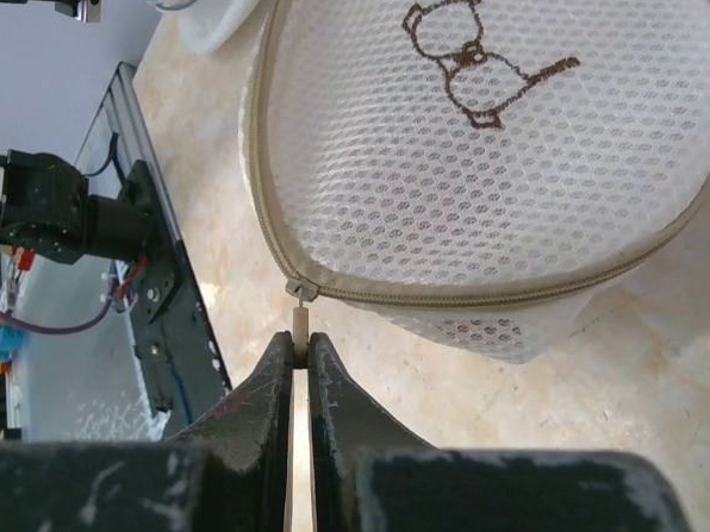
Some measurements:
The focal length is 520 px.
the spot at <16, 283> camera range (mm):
922
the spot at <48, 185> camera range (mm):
440
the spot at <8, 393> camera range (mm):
852
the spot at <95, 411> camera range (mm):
569
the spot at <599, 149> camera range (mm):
151
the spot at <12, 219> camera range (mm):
416
